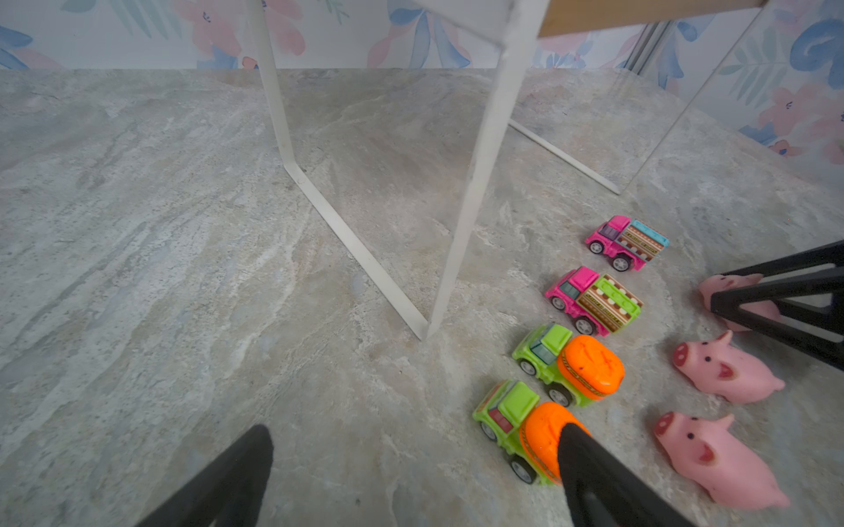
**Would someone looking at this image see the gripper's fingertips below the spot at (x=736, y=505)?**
No

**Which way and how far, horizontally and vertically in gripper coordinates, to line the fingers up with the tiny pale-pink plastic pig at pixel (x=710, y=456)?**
Right: 15.3 centimetres, down: 6.0 centimetres

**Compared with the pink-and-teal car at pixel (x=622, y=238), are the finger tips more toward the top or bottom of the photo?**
Bottom

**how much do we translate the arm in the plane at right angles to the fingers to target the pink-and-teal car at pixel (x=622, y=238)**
Right: 17.3 centimetres, up: 0.0 centimetres

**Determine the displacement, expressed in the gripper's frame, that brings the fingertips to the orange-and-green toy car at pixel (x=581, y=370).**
Right: 9.0 centimetres, down: 2.7 centimetres, forward: 5.5 centimetres

